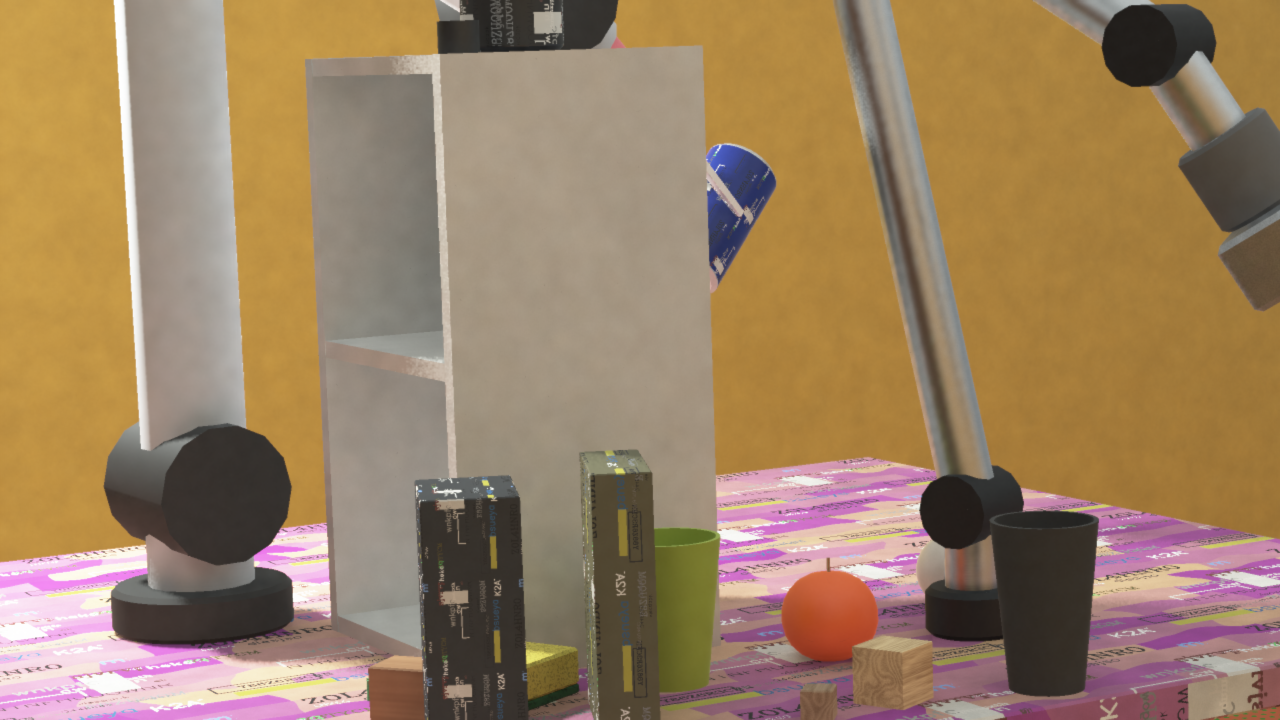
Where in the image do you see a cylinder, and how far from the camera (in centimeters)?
[458, 36], 188.3 centimeters

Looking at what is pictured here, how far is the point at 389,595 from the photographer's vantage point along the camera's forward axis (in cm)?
208.4

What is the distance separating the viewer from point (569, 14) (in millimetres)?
2145

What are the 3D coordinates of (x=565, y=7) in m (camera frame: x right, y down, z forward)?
(-0.059, -0.277, 2.142)

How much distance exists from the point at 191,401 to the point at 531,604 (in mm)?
331

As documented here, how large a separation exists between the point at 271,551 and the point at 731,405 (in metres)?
2.76

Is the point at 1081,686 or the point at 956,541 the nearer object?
the point at 1081,686

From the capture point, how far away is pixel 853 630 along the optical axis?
1.88 metres

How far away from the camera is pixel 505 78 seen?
1.85 metres

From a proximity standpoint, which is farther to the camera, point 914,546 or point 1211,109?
point 914,546

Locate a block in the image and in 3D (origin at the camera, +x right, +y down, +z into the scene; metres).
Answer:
(818, 701), at (0.114, 0.218, 1.738)

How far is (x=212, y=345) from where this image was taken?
204.6cm

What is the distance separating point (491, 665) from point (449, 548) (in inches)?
3.02

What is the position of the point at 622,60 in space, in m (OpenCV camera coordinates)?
(-0.012, -0.208, 1.895)

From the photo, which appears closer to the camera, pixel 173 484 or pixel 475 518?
pixel 475 518

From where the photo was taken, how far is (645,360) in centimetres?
192.4

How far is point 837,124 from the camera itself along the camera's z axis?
205.12 inches

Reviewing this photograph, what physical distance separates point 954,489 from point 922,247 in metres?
0.18

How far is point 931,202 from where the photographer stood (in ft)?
6.48
